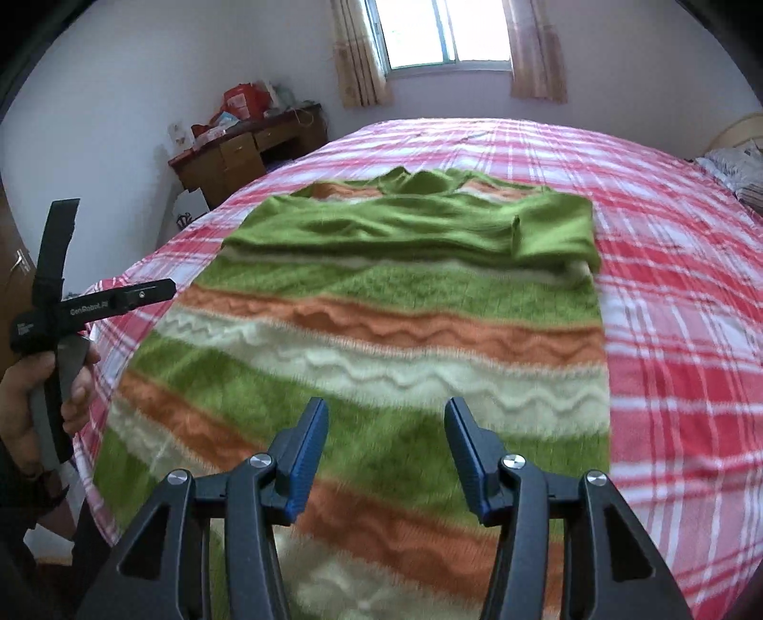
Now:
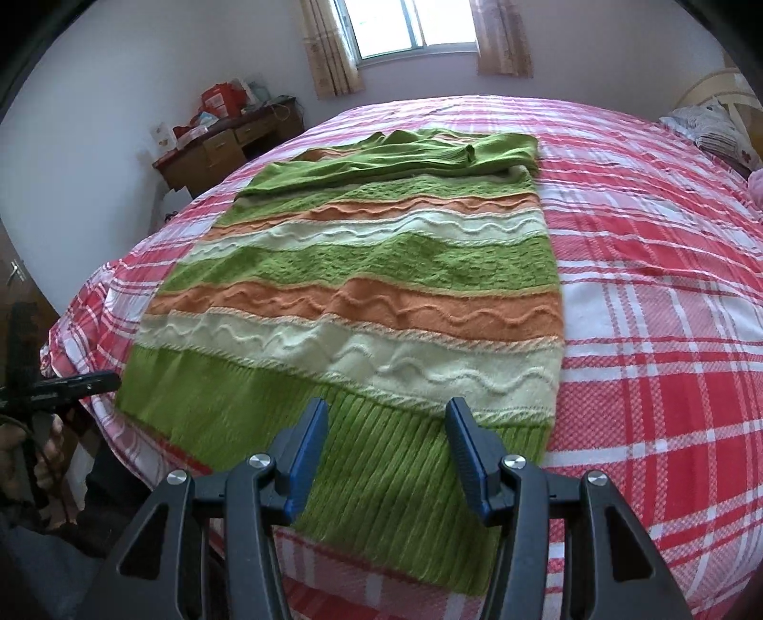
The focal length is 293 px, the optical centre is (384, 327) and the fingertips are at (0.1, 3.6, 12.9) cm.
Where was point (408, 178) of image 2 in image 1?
[431, 264]
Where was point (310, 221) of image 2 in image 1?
[292, 327]
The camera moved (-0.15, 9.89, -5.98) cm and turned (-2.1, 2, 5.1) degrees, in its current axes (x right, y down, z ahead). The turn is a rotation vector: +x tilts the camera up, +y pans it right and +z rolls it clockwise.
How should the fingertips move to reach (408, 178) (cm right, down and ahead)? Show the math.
Same point in image 1: (431, 264)
Lens distortion: too large to triangulate
Depth by eye ≈ 28.4 cm
Right of the camera ≈ 2.6 cm
Down from the camera ≈ -15.9 cm
From the fingertips = (right, down, depth) − fingertips = (2.6, -15.9, 28.4) − (0.1, 3.6, 12.9) = (2.5, -19.5, 15.5) cm
Between the fingers? no
